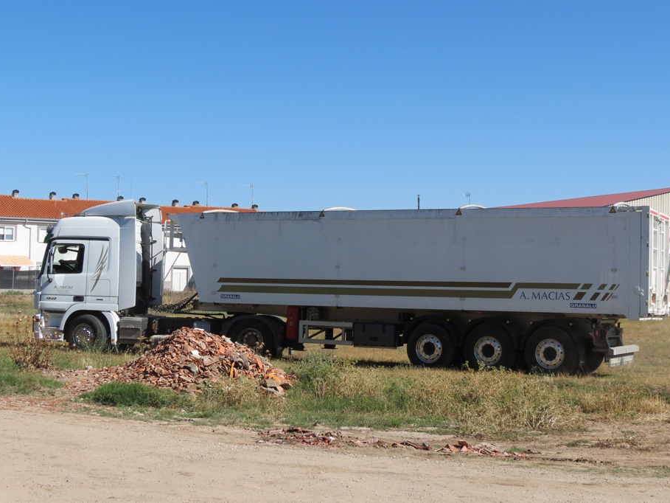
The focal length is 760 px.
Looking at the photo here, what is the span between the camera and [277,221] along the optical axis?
17.2 meters

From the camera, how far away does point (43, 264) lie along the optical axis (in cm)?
1821

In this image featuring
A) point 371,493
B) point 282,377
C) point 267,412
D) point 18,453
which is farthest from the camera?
point 282,377

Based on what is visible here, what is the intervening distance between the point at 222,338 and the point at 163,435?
490cm

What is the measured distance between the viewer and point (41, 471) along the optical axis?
7.13 m

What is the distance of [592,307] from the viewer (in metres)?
14.8

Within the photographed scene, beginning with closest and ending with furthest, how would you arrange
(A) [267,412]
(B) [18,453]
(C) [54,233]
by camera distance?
(B) [18,453] → (A) [267,412] → (C) [54,233]

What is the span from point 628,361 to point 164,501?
12.1 meters

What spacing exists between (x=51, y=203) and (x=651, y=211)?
62.5 metres

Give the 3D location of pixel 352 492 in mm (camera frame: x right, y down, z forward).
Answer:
(152, 2072, 6518)

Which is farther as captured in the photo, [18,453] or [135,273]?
[135,273]

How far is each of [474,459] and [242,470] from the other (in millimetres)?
2436

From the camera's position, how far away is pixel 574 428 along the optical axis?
9.87 meters

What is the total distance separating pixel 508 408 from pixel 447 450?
7.77 ft

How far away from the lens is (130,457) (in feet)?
25.5

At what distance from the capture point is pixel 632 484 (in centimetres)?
689

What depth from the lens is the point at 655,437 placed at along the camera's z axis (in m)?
9.31

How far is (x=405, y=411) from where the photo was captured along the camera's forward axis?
10.9m

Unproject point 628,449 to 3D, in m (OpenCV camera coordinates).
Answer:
(3.36, 2.26, 8.60)

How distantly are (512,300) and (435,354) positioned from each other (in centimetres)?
201

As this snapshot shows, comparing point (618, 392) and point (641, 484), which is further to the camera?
point (618, 392)

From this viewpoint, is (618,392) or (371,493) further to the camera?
(618,392)

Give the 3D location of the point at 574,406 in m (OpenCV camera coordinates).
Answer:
(3.53, 2.28, 11.09)
